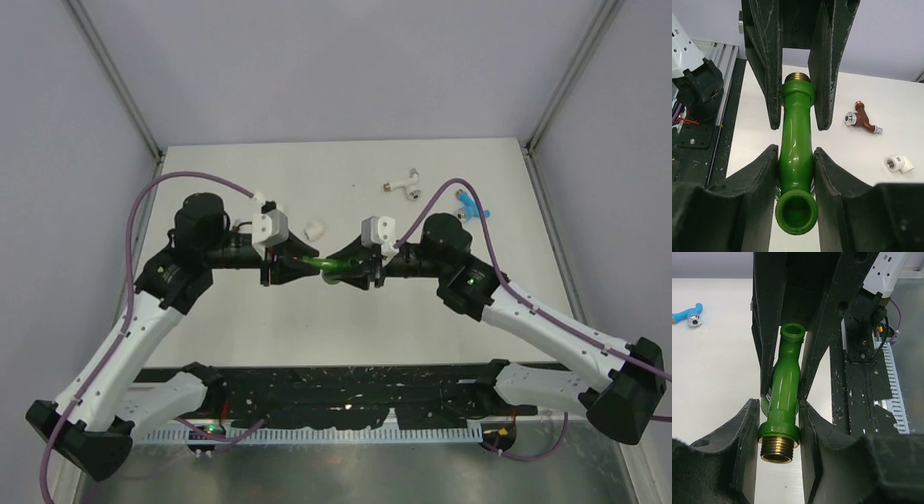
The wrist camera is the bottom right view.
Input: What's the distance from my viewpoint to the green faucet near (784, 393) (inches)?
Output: 5.5 inches
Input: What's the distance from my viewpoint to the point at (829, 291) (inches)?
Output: 5.2 inches
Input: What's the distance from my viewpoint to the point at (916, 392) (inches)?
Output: 19.9 inches
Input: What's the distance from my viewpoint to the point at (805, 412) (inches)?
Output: 4.9 inches
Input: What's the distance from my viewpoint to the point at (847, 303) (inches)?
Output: 5.5 inches
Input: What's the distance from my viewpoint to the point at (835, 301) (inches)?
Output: 5.4 inches
